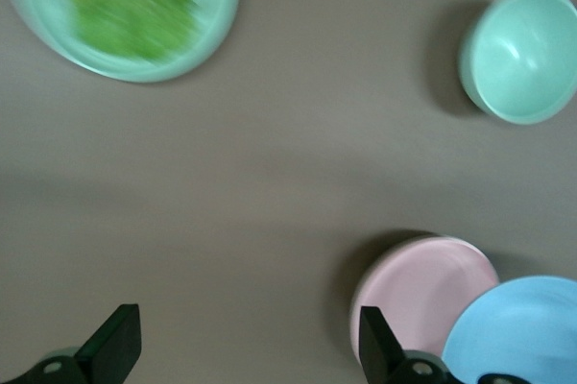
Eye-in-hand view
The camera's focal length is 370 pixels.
**how far ahead along the gripper direction is the pink plate at <421, 284>
(in cm)**
~27.1 centimeters

**Fingertips to the blue plate at <517, 329>, what's the distance, in cm?**
~40.7 centimeters

**Operator question: is the pink plate at <421, 284> on the right of the gripper?**
Yes

